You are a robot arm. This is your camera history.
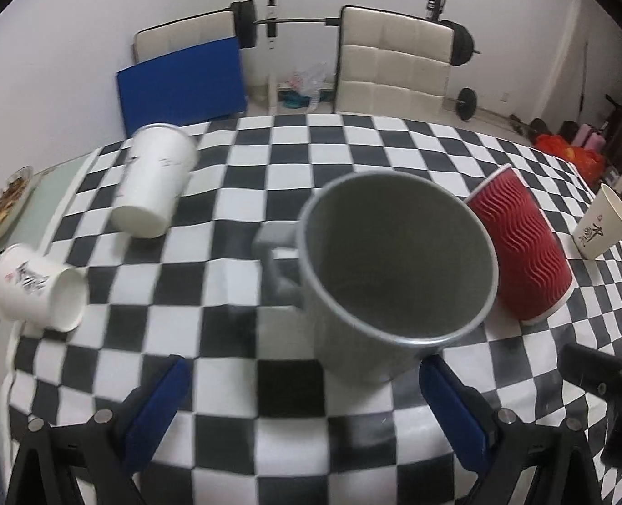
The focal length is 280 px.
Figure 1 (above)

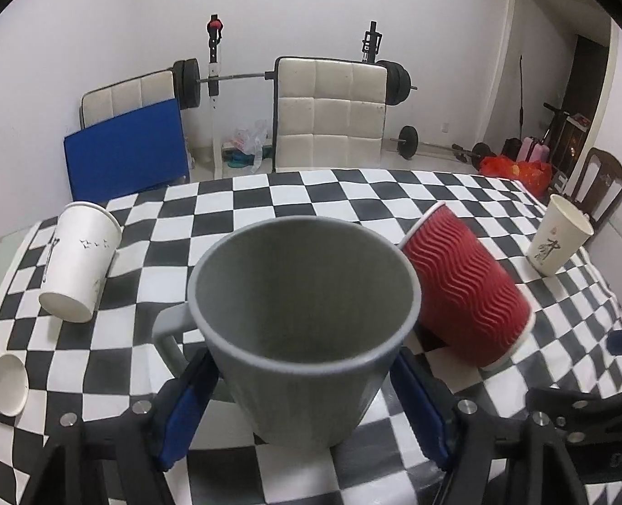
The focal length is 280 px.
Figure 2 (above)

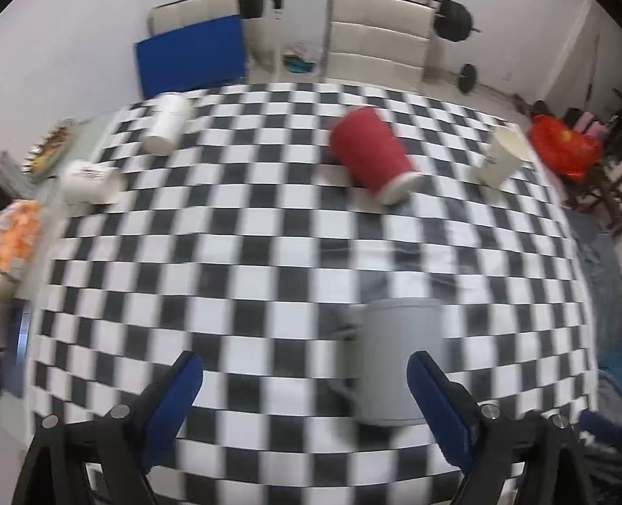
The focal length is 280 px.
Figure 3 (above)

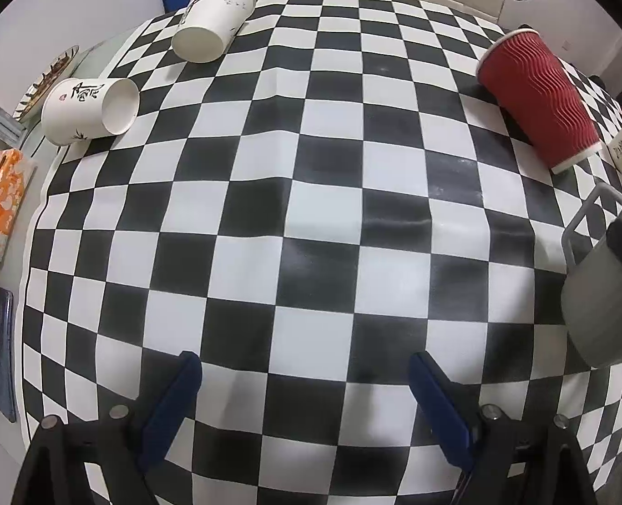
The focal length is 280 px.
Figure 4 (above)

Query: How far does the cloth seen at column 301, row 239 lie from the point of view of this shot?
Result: 0.163 m.
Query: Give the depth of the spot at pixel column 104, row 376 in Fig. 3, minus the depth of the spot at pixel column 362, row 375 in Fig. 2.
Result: 0.164 m.
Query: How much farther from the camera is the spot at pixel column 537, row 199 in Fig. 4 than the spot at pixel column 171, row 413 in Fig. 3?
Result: 0.087 m.
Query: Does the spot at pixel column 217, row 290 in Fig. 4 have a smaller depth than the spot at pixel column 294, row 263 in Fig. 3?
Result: Yes.
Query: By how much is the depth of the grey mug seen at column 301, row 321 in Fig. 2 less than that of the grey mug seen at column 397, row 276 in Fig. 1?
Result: 0.025 m.
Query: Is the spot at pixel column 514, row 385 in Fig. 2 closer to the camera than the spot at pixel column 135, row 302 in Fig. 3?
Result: Yes.
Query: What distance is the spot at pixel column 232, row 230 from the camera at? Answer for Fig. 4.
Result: 0.167 m.
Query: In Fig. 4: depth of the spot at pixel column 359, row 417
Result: 0.135 m.
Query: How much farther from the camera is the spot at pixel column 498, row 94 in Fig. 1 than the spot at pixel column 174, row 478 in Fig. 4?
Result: 1.691 m.
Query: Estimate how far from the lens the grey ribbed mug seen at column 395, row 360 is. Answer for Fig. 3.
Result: 0.202 m.
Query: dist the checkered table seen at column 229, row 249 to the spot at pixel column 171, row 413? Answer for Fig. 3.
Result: 0.244 m.
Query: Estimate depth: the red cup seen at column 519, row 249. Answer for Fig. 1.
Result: 0.158 m.
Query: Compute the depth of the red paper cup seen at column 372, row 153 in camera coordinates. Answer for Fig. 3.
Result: 0.303 m.
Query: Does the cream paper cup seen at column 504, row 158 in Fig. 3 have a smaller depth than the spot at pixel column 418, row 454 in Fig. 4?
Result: No.
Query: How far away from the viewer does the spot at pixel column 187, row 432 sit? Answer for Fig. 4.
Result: 0.135 m.
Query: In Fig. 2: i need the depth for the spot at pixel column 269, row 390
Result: 0.071 m.
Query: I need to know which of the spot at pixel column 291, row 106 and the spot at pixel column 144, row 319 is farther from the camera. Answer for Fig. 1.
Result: The spot at pixel column 291, row 106.
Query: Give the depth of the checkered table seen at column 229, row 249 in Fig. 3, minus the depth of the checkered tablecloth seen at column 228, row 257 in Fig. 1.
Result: 0.096 m.
